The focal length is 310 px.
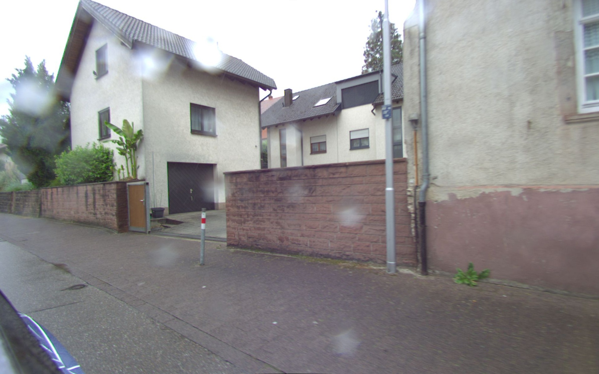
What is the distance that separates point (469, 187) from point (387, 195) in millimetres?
1194

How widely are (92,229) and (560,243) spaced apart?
12833 millimetres

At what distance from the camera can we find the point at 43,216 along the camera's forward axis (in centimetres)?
1570

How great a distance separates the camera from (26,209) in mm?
17512

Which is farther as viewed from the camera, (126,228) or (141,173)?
(141,173)

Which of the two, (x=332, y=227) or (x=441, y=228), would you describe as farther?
(x=332, y=227)

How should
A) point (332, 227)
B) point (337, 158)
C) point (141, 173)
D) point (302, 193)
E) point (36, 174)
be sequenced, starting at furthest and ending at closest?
point (337, 158)
point (36, 174)
point (141, 173)
point (302, 193)
point (332, 227)

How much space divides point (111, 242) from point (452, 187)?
890 cm

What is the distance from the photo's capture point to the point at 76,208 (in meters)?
12.7

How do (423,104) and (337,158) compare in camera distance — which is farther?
(337,158)

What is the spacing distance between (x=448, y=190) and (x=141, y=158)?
436 inches

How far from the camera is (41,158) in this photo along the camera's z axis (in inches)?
627

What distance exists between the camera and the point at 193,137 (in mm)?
13473

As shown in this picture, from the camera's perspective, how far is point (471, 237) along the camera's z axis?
414 centimetres

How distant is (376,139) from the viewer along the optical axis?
20470mm

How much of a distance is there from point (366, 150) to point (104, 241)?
1617 centimetres

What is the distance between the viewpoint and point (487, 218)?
4.03 meters

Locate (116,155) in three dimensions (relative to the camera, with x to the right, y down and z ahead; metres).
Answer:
(-7.66, -1.29, 13.33)

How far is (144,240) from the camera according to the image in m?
9.17

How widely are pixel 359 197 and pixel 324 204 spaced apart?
0.69m

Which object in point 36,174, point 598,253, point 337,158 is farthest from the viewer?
point 337,158

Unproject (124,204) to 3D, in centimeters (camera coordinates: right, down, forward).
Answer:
(-577, 60, 1052)

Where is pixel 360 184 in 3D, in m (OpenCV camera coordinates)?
(1.11, -0.03, 5.26)
